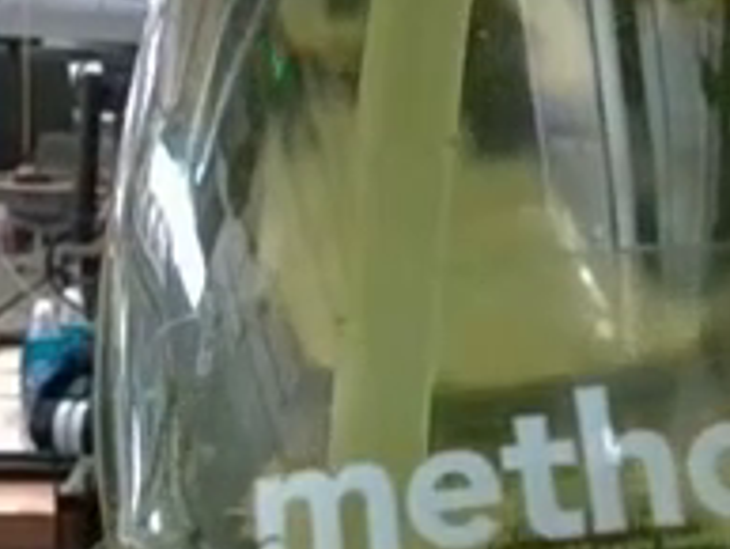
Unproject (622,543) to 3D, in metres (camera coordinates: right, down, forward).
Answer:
(0.015, 0.016, 0.069)

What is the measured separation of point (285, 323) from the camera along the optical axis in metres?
0.079

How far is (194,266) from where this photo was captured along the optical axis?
83 mm

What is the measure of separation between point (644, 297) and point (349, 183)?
21 mm

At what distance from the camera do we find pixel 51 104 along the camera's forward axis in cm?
570.5

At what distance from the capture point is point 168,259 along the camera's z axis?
84 millimetres

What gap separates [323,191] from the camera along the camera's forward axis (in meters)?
0.081

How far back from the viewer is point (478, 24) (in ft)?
0.275

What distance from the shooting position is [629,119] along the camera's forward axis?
0.081 m

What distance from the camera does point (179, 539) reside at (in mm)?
75

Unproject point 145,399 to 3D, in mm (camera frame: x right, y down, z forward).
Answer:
(-14, 8, 81)

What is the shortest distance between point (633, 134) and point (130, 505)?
0.040 meters

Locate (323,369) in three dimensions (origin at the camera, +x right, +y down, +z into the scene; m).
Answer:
(-0.002, 0.006, 0.077)

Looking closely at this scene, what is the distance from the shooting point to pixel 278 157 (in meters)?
0.083
